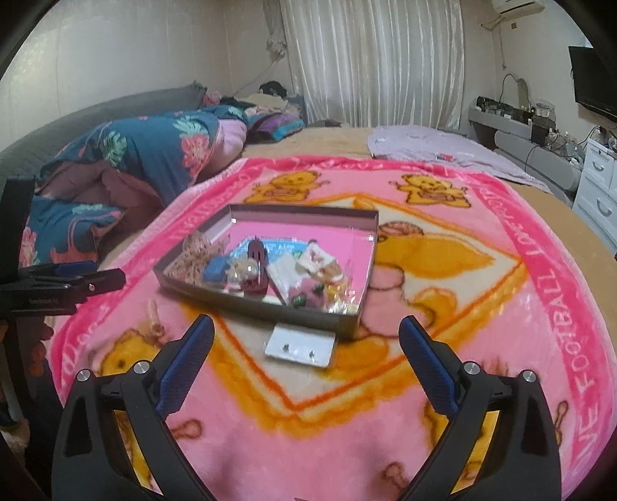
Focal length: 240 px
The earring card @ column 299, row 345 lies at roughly 21.9 cm from the camera.
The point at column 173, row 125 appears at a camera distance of 54.1 cm.
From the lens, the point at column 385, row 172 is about 62.4 cm away.
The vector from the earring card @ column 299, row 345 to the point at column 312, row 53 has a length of 289.5 cm.
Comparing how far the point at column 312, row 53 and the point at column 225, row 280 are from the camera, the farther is the point at column 312, row 53.
